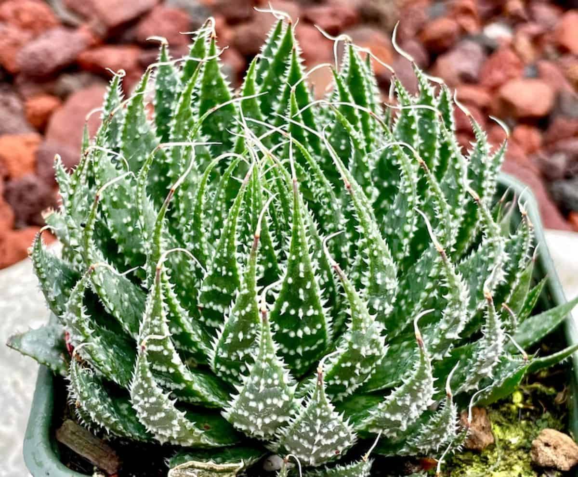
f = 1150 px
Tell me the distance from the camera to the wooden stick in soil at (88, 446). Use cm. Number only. 23.5
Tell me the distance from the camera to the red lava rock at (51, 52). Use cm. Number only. 40.2
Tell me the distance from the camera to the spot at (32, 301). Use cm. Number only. 30.2
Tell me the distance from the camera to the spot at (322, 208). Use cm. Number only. 22.8
